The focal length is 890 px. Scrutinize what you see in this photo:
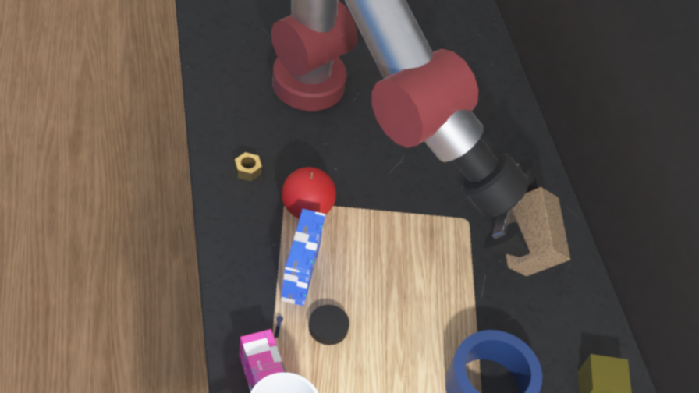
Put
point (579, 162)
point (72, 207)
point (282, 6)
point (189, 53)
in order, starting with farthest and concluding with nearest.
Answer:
point (72, 207)
point (579, 162)
point (282, 6)
point (189, 53)

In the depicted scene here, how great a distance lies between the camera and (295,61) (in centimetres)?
121.1

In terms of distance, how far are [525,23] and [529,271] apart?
90.2cm

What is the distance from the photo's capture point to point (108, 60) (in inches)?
86.09

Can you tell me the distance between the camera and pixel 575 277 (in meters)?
1.149

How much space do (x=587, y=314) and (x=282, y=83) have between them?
51.9 centimetres

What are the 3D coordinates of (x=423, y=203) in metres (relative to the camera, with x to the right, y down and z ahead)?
(0.100, 0.009, 1.195)

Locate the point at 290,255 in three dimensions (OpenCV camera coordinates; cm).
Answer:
(-6.8, 6.8, 102.9)

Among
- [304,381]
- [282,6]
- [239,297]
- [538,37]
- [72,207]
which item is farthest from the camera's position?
[72,207]

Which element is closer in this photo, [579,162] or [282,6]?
[282,6]

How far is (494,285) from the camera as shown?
112.6cm

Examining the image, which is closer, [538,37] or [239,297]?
[239,297]

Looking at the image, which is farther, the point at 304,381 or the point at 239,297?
the point at 239,297

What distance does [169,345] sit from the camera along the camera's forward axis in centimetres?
173.3

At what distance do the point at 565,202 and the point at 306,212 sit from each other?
38.5cm

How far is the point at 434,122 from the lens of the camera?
956 mm

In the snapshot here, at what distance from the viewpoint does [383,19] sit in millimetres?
984

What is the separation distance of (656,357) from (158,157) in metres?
1.157

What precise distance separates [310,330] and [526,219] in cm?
28.8

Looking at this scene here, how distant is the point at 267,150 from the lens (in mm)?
1218

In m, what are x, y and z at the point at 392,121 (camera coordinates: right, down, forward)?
(0.048, -0.083, 0.982)

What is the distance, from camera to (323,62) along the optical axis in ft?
3.986

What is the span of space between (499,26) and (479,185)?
0.512 meters
